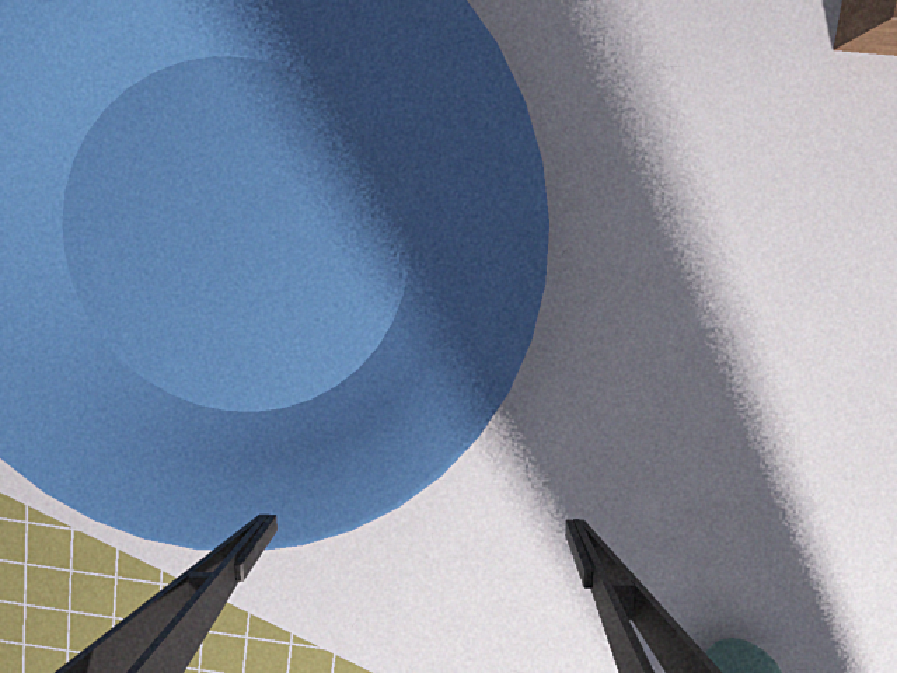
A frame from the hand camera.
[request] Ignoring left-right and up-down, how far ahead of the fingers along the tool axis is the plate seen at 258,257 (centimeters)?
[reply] About 9 centimeters.
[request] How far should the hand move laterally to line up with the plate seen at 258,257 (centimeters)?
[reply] 7 centimeters to the left, approximately.
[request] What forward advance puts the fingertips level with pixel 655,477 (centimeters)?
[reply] Approximately 10 centimeters.
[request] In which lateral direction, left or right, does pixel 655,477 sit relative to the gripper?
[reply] Looks like right.
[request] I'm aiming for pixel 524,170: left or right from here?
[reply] Pretty sure it's right.
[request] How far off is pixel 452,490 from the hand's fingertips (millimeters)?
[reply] Approximately 103 millimeters.
